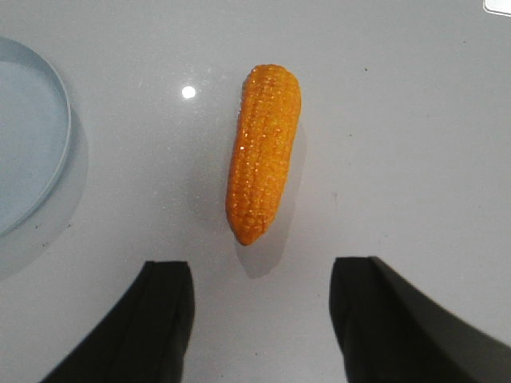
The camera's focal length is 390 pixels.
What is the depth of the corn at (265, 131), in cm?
28.7
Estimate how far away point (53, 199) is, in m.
0.30
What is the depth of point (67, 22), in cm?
35.1
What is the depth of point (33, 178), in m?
0.30
